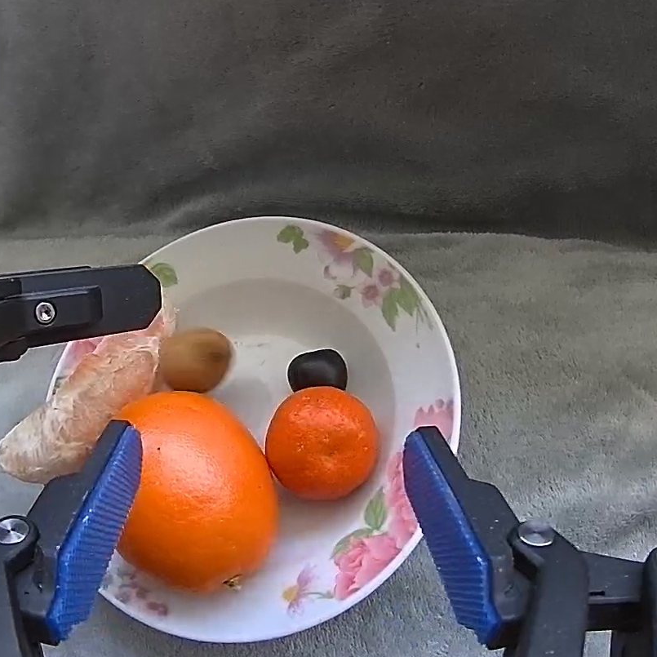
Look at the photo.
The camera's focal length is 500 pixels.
Vertical direction in the photo, the floral white plate at pixel (266, 271) to the peeled pomelo segment: down.
the on-screen vertical direction for getting the floral white plate at pixel (266, 271) to the tangerine is down
For the peeled pomelo segment to get to the floral white plate at pixel (266, 271), it must be dragged across the image to the right.
Left/right direction to push the tangerine to the peeled pomelo segment: left.
Horizontal centring requires the small brown fruit at pixel (194, 357) to move toward the right.
Left/right direction to push the peeled pomelo segment to the dark chestnut-like fruit at pixel (317, 369): right.
